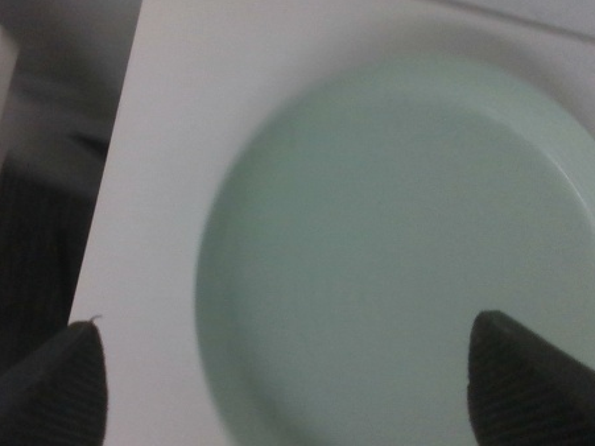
Prompt: Should the TCP slide left or right to align with the pale mint green bowl at (422, 206)?
Response: right

